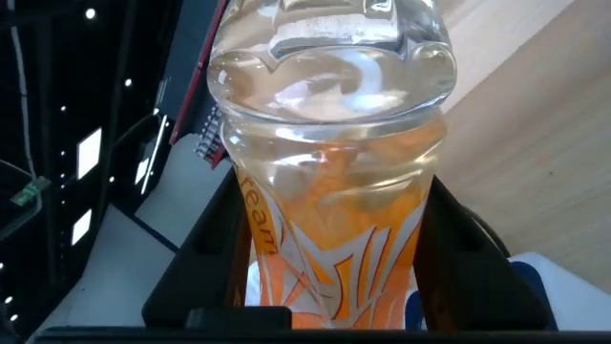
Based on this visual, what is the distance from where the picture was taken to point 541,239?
22.9 centimetres

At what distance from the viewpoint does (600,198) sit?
207 millimetres

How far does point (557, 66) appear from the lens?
1.005ft

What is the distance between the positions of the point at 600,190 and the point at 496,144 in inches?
4.84

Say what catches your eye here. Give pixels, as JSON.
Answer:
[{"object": "bottle", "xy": [328, 143]}]

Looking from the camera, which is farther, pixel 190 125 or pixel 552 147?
pixel 190 125

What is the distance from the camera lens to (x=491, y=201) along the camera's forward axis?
0.960 feet

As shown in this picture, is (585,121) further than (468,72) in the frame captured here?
No

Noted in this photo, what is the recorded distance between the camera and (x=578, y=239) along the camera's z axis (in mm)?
207

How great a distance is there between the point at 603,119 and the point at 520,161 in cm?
6.4

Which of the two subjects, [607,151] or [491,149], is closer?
[607,151]

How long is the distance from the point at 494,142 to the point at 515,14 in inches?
6.05

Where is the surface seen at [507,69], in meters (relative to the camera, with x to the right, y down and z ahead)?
(0.247, -0.125, 0.375)

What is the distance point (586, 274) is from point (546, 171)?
9.4 centimetres

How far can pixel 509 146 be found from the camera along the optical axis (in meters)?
0.308

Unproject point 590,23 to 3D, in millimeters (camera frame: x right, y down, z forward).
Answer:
(276, -144, 299)

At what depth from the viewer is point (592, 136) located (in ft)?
0.779

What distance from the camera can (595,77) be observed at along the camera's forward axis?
0.861 ft
